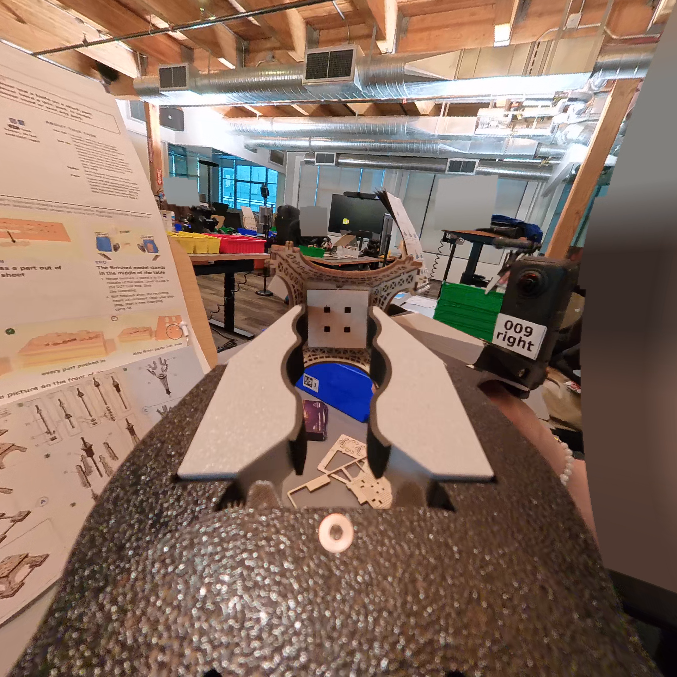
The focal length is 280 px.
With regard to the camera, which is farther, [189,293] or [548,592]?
[189,293]

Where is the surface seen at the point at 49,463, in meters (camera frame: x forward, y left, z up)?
(0.273, 0.277, -0.120)

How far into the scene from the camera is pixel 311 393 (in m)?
0.60

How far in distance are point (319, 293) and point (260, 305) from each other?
141.59 inches

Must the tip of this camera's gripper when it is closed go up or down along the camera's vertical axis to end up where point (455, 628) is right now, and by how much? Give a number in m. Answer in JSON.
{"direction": "down", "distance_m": 0.055}

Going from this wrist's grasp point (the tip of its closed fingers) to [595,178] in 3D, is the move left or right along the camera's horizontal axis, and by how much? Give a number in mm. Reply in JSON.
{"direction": "right", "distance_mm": 2698}

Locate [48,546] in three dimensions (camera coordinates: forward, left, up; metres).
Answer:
(0.258, 0.263, -0.188)

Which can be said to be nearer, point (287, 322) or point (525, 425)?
point (287, 322)

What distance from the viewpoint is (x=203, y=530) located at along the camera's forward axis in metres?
0.05

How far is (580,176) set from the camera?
119.60 inches

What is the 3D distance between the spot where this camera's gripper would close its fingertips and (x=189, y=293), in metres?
0.37

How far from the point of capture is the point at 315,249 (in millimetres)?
3555

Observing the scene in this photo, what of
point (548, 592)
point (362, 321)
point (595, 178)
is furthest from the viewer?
point (595, 178)

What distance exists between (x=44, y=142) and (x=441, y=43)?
14.966ft

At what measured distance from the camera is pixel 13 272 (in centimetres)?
29.1

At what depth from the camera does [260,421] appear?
75 millimetres

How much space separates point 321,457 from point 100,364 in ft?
1.04

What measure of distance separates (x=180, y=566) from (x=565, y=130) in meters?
5.72

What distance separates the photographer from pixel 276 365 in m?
0.09

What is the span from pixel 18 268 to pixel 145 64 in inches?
288.14

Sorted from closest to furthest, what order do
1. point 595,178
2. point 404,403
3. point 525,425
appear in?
point 404,403 → point 525,425 → point 595,178

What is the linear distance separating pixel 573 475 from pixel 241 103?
18.931 feet

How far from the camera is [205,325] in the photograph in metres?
0.45

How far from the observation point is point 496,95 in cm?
317.5

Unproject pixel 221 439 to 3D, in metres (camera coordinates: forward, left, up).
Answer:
(0.071, 0.029, -0.025)

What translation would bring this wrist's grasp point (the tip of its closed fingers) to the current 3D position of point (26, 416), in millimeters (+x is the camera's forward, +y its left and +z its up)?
(116, 296, -88)

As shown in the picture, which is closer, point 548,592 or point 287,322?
point 548,592
